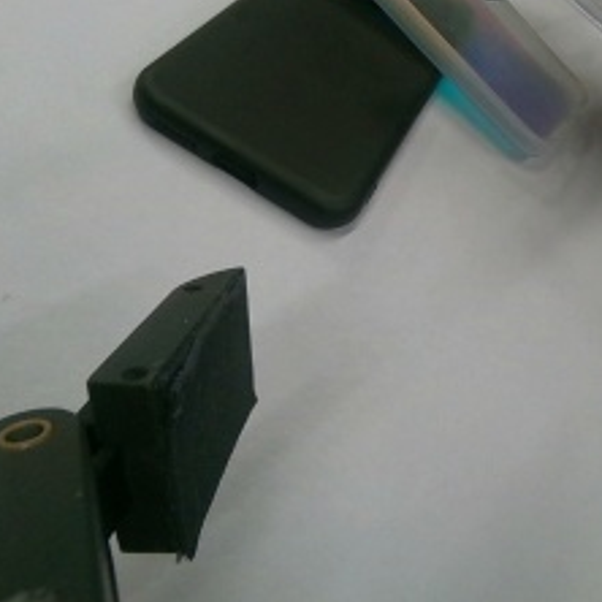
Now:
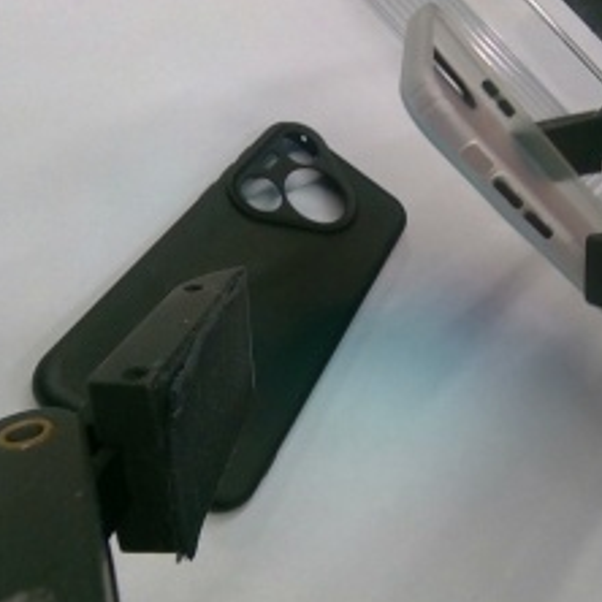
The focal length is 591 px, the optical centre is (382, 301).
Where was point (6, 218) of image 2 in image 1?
out of view
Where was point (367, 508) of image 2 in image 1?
[471, 250]
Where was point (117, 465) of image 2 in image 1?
on the gripper
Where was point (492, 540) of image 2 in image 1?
[598, 296]
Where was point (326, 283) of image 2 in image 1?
[406, 51]
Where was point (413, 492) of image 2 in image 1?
[514, 244]
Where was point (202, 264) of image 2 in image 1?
[284, 18]
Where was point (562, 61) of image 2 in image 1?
out of view
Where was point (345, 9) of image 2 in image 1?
out of view
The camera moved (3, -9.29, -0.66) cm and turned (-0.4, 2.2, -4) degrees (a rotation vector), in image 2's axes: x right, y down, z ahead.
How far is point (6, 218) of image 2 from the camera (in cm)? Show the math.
In image 1: out of view, so can't triangulate
Depth by eye ≈ 20.2 cm
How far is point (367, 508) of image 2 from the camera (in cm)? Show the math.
In image 1: (471, 250)
Lens distortion: small
With the camera's turn undone = (471, 250) rotated by (0.4, -2.2, 4) degrees = (451, 252)
Disparity in y = 252 − 508 = -256 px
Pixels from centre = 252 − 301 = -49 px
Depth = (focal length × move down − pixels from centre × move ahead) / disparity = (591 × (-9.29) − (-49) × (-0.66)) / (-256) = (-5490.39 − 32.34) / (-256) = -5522.73 / (-256) = 21.6 cm
